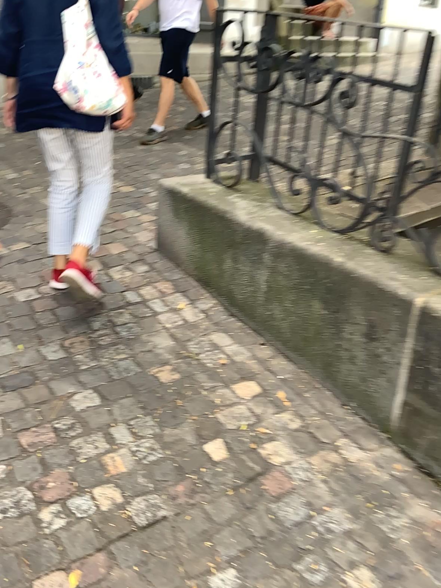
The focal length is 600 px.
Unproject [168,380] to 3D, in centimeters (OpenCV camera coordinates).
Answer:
(-19, 33, 227)

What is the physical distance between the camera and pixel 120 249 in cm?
313

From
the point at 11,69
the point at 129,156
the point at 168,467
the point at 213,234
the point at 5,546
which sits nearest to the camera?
the point at 5,546

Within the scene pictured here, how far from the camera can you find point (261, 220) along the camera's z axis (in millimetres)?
2497

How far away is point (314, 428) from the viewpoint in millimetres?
2120

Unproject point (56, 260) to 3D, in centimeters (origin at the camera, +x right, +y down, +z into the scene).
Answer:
(-71, -15, 258)

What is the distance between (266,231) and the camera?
240 centimetres

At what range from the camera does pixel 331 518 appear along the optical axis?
1.79 meters

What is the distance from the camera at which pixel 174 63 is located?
4.67 m

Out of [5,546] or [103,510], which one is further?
[103,510]

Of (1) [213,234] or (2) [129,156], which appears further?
(2) [129,156]

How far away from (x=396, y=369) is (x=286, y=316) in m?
0.54

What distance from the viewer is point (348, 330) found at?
85.0 inches

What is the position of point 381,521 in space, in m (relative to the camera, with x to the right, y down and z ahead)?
(0.48, 0.67, 1.80)

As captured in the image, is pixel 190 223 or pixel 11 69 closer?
pixel 11 69

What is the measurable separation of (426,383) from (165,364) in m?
0.97

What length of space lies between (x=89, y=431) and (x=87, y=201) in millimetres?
1065

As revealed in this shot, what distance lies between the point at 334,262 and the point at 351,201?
56 cm

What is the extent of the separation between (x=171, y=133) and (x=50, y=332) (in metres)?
2.89

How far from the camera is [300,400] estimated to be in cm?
225

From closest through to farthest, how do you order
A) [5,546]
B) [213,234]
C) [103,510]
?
[5,546] < [103,510] < [213,234]

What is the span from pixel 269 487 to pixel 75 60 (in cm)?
161

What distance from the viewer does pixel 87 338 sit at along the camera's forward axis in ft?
8.00
